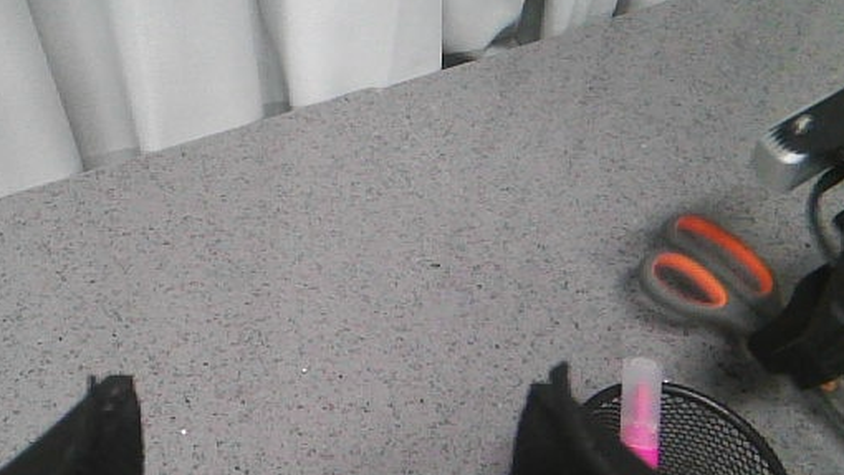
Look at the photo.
Question: If the gripper must move toward the pink pen at (641,374), should it shift right or left in the camera image?
Answer: Right.

Question: Is `depth(the scissors at (710,278)) - depth(the pink pen at (641,374))` positive or negative?
Answer: Positive.

Question: From the camera's view, to which side is the gripper displaced from the scissors at (710,278), right or left?
Answer: Left.

Question: Would a person facing the camera need to reach to their right to get the pink pen at (641,374)?
Answer: No.

